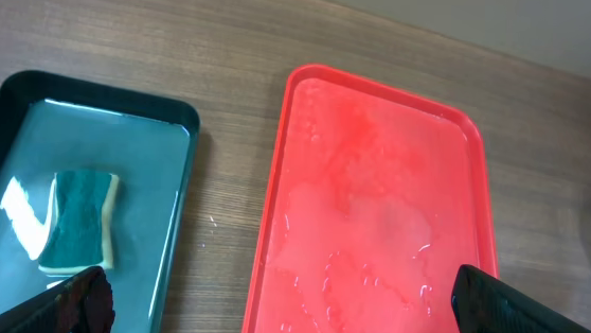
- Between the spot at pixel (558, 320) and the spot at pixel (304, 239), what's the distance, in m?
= 0.322
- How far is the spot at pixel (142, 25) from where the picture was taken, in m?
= 0.424
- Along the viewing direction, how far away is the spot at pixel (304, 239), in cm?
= 38.1
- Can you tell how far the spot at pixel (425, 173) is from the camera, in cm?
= 46.6
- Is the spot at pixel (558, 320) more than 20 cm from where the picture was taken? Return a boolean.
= false
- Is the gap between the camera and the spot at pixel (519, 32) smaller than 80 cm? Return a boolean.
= true
